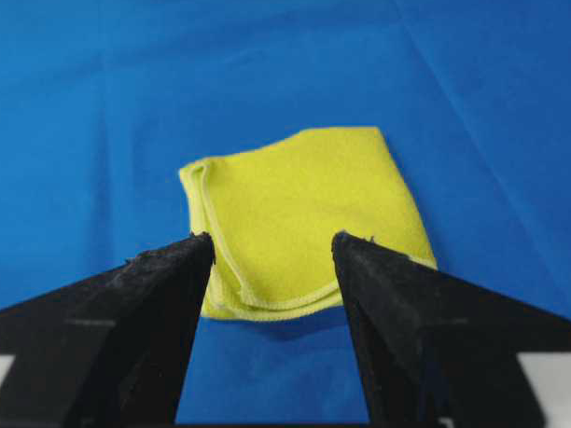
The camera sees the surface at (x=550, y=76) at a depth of 0.502m.
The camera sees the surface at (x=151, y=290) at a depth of 0.102m.
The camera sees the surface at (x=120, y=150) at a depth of 0.484m.
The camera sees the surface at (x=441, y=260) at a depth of 0.387m.
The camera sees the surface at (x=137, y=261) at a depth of 0.120m.
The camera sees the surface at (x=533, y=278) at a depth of 0.372m.
